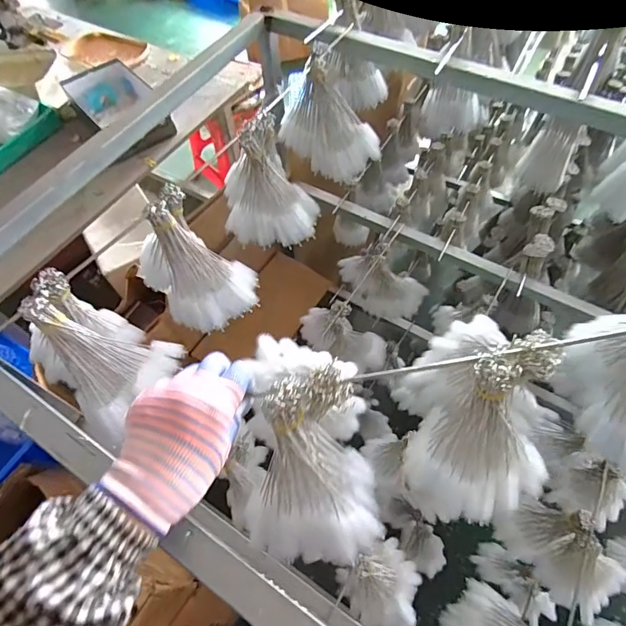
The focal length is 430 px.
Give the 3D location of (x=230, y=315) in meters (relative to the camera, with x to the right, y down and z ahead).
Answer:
(-0.127, 0.004, 0.660)

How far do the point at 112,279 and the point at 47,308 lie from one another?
3.634ft

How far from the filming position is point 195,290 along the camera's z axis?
642 millimetres

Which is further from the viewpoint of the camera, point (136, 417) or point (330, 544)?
point (330, 544)

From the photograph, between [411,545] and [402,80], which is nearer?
[411,545]

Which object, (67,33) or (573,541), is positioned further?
(67,33)

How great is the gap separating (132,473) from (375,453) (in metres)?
0.690

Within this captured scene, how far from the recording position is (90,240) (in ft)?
5.085

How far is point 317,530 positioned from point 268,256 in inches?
35.10

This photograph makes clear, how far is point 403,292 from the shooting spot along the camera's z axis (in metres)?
1.073

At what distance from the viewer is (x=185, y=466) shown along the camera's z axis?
318 millimetres

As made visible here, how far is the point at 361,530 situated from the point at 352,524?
1.4 cm

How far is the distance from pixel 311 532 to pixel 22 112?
1.401 meters

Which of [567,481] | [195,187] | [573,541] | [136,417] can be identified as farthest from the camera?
[195,187]

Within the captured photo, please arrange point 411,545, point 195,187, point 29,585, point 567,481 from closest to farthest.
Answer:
1. point 29,585
2. point 567,481
3. point 411,545
4. point 195,187

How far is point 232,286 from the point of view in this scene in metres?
0.652

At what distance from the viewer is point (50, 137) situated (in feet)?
4.162

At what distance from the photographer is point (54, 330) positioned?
19.22 inches

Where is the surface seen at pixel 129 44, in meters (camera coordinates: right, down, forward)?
(-0.629, -0.921, 1.472)

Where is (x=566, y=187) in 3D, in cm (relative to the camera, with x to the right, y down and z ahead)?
(62.7, -31.1, 106.0)

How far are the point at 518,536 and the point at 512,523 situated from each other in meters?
0.023

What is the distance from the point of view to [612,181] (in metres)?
0.706

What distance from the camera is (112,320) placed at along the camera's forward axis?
0.631 metres
